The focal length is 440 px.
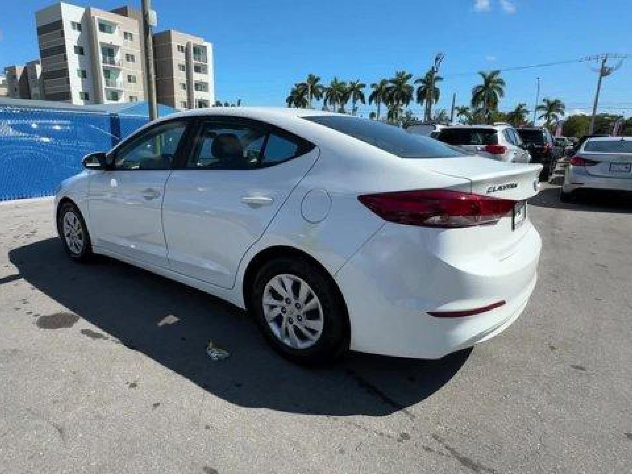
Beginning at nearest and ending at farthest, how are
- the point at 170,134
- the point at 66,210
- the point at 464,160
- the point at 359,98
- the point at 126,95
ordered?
the point at 464,160 < the point at 170,134 < the point at 66,210 < the point at 126,95 < the point at 359,98

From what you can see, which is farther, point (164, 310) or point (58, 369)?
point (164, 310)

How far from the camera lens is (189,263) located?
3.38 m

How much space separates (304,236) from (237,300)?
875mm

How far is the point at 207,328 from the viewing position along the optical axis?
3.42 metres

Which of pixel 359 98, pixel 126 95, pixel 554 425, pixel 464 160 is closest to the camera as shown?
pixel 554 425

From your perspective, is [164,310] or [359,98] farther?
[359,98]

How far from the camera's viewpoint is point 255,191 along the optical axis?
2892mm

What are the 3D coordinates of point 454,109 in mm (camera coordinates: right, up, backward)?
(22348, 20696, -73253)

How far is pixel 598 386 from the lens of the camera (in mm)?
2839

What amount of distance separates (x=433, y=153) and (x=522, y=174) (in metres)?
0.56

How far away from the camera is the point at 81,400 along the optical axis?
2.47 metres

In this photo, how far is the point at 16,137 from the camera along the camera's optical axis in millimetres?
9454

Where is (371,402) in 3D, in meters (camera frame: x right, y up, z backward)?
(0.32, -0.96, -2.59)

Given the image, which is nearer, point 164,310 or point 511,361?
point 511,361

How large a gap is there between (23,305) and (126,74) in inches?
2798

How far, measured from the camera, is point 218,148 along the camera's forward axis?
3288 millimetres

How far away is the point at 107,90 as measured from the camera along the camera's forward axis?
62.1 metres

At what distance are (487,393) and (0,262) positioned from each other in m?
5.27

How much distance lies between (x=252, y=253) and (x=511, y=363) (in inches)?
74.6

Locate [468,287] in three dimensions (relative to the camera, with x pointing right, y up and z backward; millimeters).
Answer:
(791, -263, -2373)

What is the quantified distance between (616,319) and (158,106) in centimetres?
2182

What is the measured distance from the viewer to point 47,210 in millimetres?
8480
